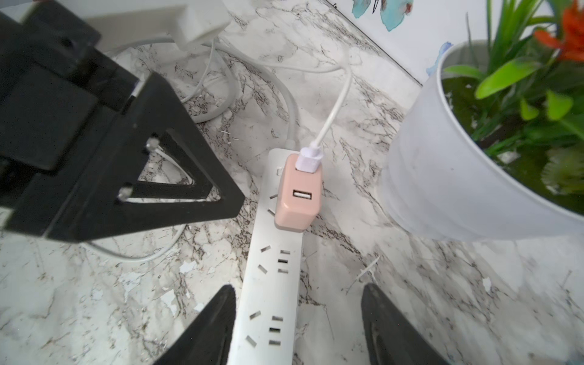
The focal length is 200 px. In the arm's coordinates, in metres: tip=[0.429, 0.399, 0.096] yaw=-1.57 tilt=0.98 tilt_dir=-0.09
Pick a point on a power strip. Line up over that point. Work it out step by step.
Power strip: pixel (268, 303)
Spot straight below the gripper: (284, 299)
Error right in the picture: about -0.011 m
Error up in the picture: about -0.002 m
Picture right, in the arm's axes = (cos(yaw), sin(yaw)) = (cos(-1.57), sin(-1.57)) = (0.001, -1.000)
Picture up, in the arm's axes = (-sin(yaw), cos(yaw)) = (1.000, 0.001)
Move = error right * picture right + error up * picture up = -0.011 * (0.001, -1.000) + (-0.002) * (1.000, 0.001) = (-0.002, 0.011) m
Target = tip + move = (0.429, 0.399) + (-0.002, 0.011) = (0.427, 0.410) m
Distance to move = sqrt((-0.002)^2 + 0.011^2) = 0.011 m
Lined up already (within 0.02 m)? 0.011 < 0.02, so yes
